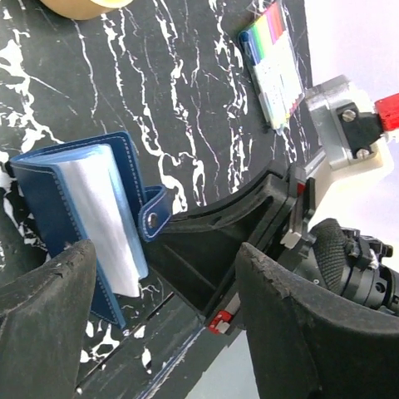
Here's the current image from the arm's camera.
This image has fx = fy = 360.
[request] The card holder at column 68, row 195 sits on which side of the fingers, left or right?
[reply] left
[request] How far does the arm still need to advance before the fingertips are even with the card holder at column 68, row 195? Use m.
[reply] 0.045
